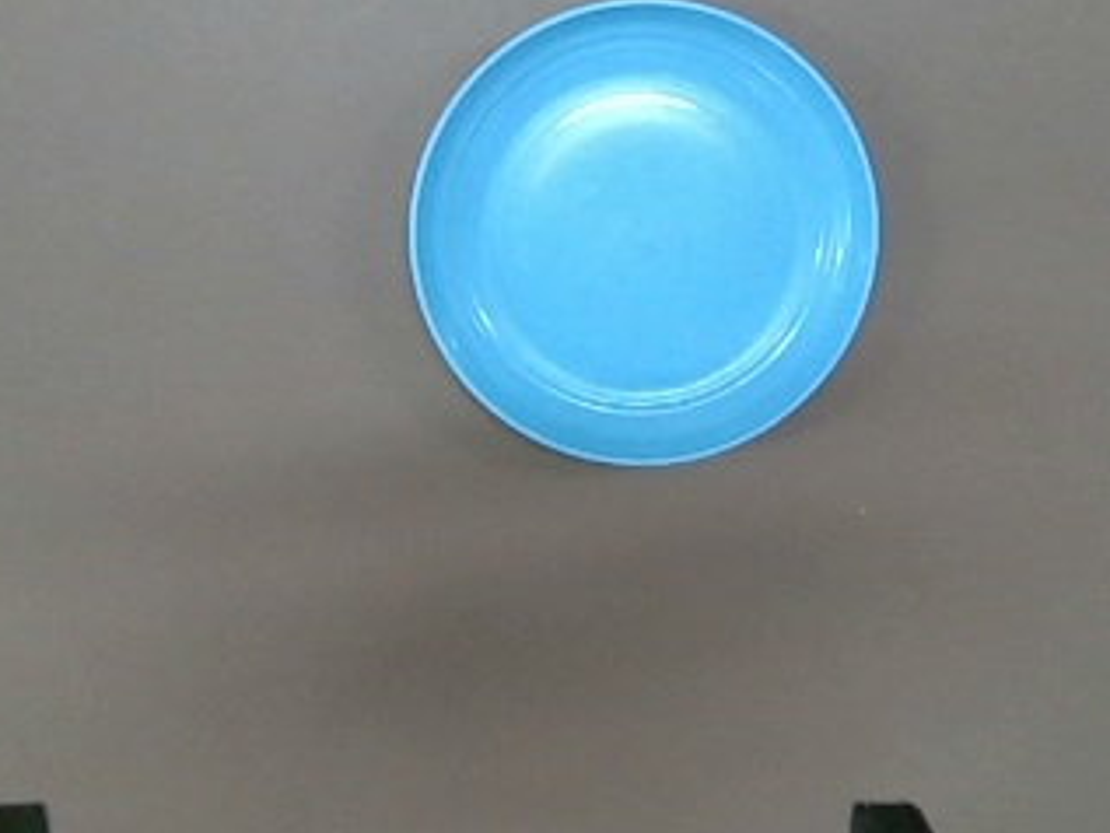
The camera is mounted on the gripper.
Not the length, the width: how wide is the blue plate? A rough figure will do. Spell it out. Twenty centimetres
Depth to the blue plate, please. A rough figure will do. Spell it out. Fifty-nine centimetres
